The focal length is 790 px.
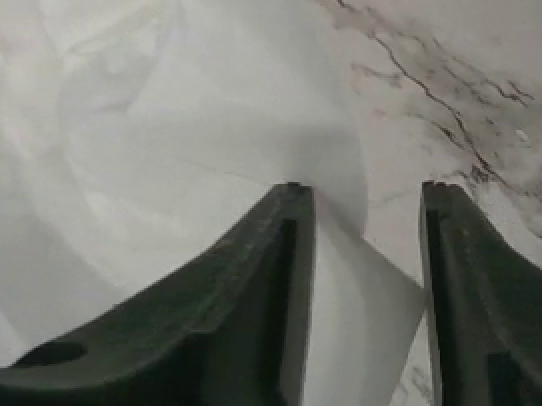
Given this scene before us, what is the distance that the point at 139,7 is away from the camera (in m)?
0.250

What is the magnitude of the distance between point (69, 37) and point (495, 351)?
231mm

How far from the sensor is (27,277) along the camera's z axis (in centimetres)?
32.1

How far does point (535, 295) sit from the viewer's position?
0.088 meters

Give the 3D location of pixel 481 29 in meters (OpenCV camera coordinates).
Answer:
(0.051, -0.043, 0.186)

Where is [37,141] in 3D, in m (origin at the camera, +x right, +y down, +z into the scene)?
(-0.087, -0.024, 0.311)

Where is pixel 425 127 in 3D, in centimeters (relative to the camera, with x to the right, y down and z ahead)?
(4.2, -2.0, 20.9)

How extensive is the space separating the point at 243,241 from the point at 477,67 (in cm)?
10.3

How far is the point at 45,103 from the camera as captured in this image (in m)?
0.299

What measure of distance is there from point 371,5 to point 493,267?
0.121 m

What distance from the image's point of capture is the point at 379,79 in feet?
0.694

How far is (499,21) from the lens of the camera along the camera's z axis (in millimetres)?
182

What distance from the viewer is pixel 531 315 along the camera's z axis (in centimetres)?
8.2

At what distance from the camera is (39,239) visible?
0.322m

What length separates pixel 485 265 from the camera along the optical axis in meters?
0.098

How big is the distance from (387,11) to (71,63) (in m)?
0.125

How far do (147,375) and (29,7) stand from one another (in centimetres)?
23.8
